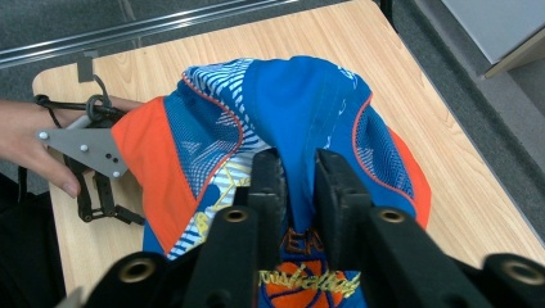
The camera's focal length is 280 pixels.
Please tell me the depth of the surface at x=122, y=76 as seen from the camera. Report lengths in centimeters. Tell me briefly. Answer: The surface at x=122, y=76 has a depth from the camera of 42.1cm.
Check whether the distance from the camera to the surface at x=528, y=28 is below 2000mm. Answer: Yes.
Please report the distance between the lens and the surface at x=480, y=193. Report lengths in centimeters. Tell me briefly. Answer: Relative to the camera, the surface at x=480, y=193 sits at a depth of 41.8cm.
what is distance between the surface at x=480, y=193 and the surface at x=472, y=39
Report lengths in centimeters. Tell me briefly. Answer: The surface at x=480, y=193 and the surface at x=472, y=39 are 122.8cm apart.
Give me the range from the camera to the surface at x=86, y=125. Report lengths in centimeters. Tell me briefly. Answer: The surface at x=86, y=125 lies at roughly 27.1cm from the camera.
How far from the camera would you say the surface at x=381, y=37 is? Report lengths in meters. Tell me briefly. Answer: The camera sees the surface at x=381, y=37 at a depth of 0.508m.
